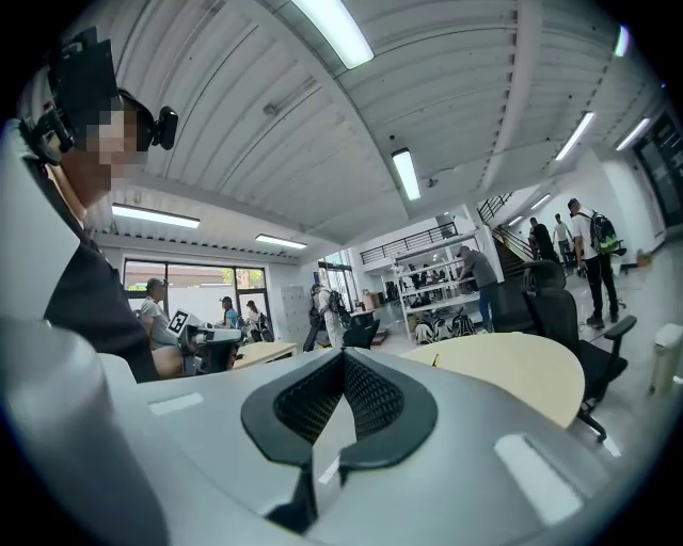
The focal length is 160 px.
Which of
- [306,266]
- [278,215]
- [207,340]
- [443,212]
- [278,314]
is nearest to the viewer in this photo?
[207,340]

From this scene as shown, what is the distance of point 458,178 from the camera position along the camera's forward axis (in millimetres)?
2518

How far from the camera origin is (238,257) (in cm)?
372.9

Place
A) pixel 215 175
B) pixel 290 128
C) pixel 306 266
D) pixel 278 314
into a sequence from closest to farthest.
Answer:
pixel 290 128
pixel 215 175
pixel 278 314
pixel 306 266

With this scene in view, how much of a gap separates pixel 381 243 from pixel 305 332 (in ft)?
13.654

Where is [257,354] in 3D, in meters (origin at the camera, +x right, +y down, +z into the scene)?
(-1.040, 1.016, 1.681)

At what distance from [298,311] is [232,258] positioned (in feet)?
7.691

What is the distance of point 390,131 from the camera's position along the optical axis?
1.480 metres

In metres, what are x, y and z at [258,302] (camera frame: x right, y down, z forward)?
(-2.443, 0.913, 4.267)

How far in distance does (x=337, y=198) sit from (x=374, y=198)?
2.370ft

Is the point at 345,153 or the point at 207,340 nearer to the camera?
the point at 207,340

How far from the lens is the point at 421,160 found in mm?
2004

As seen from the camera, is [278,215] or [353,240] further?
[353,240]

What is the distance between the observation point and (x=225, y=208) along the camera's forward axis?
188.7cm

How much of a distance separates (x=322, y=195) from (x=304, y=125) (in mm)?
1274

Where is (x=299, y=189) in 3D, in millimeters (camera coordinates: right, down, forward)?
(-667, -1222, 2218)

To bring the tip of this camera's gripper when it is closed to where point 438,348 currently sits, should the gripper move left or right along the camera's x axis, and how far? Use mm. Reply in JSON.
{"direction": "right", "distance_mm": 654}

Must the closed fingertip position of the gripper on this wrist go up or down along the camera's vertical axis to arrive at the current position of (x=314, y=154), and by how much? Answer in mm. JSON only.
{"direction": "up", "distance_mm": 1434}

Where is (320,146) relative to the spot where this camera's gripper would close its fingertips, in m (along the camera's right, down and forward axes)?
(-0.256, -1.467, 1.452)

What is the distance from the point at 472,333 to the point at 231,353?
135.08 inches

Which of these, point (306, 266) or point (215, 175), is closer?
point (215, 175)

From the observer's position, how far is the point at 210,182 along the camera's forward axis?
5.097ft

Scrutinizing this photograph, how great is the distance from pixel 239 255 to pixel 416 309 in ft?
14.594

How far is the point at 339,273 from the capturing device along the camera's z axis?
18.834 feet

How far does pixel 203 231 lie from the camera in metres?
2.494

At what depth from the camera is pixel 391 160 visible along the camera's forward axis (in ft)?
6.443

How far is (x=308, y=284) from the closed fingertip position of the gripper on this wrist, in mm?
5296
